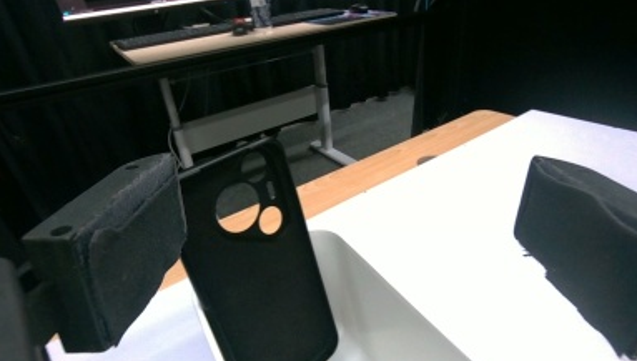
1. I'd like the distance from the camera to the surface at column 611, row 113.
108.3 cm
2. Of the two, the surface at column 228, row 90 and the case seen at column 258, row 260, which is closest to the camera?
the case seen at column 258, row 260
3. Check whether the distance from the camera to the surface at column 105, row 107 is below 74 cm. Write 1 for yes and 0 for no.
0
4. Distance of the surface at column 602, row 67 relative to the case seen at column 258, row 260?
129.3 cm
5. From the camera's viewpoint, is the surface at column 399, row 47 closer in than the surface at column 433, row 160? Write 1 for yes and 0 for no.
0
